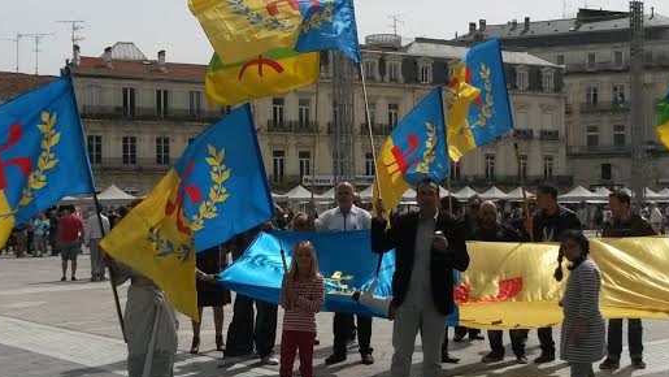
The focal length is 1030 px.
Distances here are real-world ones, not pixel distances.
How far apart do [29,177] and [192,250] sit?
1384mm

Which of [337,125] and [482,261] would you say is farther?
[337,125]

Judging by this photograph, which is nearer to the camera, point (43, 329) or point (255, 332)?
point (255, 332)

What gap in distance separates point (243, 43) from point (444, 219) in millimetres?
2581

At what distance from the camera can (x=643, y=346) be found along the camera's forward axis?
1159 cm

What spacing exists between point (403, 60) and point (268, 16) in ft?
200

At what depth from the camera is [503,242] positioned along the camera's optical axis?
1054 centimetres

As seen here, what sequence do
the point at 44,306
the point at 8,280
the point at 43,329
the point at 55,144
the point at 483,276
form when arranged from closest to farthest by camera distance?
the point at 55,144
the point at 483,276
the point at 43,329
the point at 44,306
the point at 8,280

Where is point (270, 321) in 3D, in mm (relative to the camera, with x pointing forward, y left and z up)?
(11256, 690, -1449)

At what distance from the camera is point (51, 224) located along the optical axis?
127 feet

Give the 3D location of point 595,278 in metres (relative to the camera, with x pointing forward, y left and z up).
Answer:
(7.77, -1.99, -0.69)

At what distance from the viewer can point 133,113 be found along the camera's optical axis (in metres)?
64.1

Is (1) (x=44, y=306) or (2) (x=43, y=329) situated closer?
(2) (x=43, y=329)

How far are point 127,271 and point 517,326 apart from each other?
3.40 m

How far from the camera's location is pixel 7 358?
1186cm

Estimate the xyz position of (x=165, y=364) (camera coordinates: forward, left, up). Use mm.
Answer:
(8219, 1333, -1392)

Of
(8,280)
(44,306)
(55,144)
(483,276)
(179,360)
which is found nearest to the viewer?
(55,144)

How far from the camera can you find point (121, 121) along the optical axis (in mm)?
63591

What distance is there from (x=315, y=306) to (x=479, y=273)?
2057 mm

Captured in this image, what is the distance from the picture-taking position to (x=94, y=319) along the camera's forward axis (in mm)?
15487

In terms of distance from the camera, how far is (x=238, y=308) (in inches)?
457

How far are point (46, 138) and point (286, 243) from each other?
3.32m

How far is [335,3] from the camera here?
10.3 m
